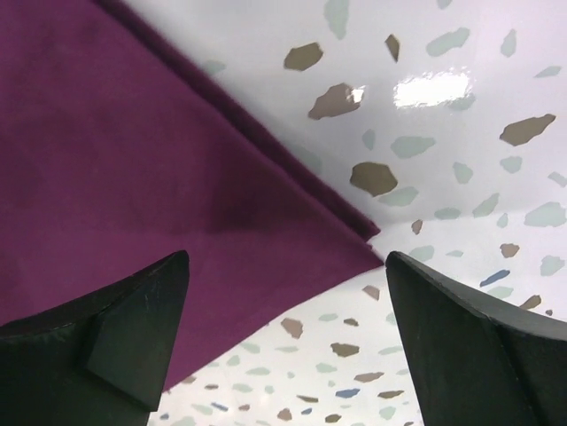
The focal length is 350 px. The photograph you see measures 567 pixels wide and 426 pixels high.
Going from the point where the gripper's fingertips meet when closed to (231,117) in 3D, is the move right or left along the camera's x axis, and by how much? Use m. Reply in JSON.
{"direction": "left", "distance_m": 0.022}

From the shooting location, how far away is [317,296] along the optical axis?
0.197m

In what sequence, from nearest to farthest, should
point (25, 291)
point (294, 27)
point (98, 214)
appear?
point (294, 27), point (98, 214), point (25, 291)

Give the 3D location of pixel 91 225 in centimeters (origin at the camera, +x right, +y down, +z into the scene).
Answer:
(-9.5, 0.3, 16.5)

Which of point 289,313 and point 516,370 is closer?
point 516,370

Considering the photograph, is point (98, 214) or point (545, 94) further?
point (98, 214)

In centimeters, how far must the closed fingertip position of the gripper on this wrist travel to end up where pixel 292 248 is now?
2.3

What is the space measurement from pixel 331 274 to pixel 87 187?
0.123 metres

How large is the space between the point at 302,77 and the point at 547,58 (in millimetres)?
86

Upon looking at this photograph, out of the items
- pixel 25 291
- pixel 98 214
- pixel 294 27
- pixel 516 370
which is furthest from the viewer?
pixel 25 291

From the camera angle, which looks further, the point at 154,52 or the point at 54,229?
the point at 54,229

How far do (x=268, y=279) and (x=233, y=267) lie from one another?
2.0cm

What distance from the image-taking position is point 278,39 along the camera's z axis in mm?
119

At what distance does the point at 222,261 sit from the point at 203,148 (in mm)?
62

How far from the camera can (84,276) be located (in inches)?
7.21

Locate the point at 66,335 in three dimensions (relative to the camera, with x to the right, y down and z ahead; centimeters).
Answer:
(-4.4, 2.3, 6.7)

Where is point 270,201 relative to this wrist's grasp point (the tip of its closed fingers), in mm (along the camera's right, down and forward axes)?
(-7, -26, 6)

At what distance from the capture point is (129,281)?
106 millimetres

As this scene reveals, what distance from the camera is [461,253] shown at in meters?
0.175

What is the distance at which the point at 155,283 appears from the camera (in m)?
0.111

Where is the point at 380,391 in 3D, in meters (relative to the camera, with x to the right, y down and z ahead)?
(0.067, 0.129, 0.257)

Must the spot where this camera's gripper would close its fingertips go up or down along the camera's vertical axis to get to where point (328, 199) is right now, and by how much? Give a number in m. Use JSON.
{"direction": "up", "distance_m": 0.027}

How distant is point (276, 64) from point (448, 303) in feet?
0.314

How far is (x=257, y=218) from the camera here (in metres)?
0.162

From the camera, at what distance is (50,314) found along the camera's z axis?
0.081m

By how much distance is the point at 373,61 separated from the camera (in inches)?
4.83

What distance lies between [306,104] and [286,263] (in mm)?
80
